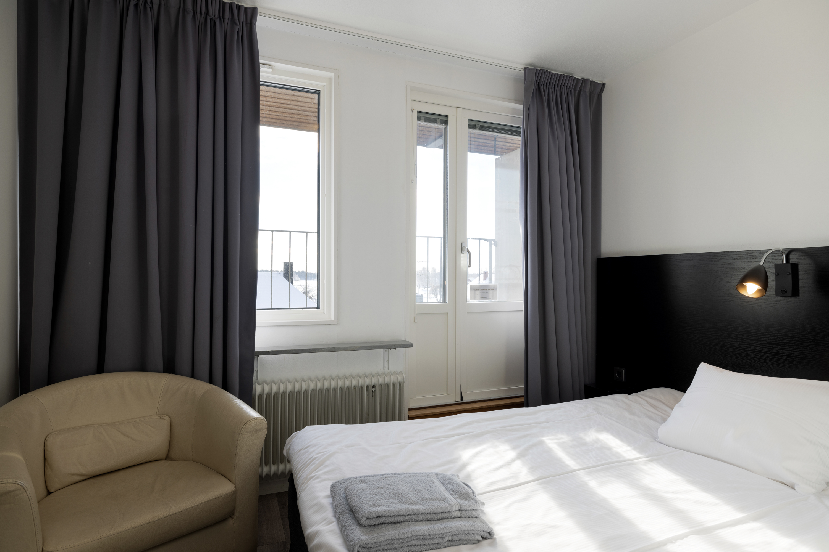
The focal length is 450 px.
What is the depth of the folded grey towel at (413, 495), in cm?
123.9
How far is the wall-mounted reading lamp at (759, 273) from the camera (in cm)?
199.1
